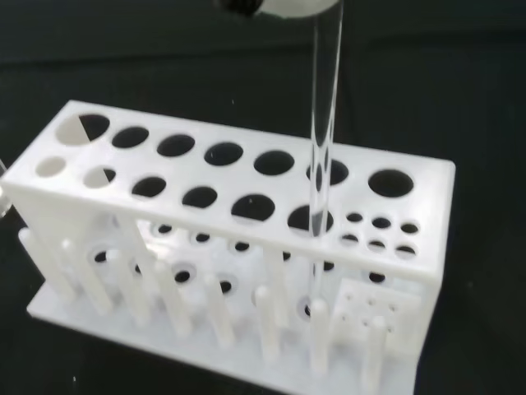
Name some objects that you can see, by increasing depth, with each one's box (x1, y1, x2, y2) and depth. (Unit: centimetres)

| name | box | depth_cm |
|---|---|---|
| clear glass object | [309, 0, 343, 300] | 19.5 |
| white test tube rack | [0, 101, 454, 395] | 33.6 |
| clear glass object | [0, 160, 12, 218] | 37.3 |

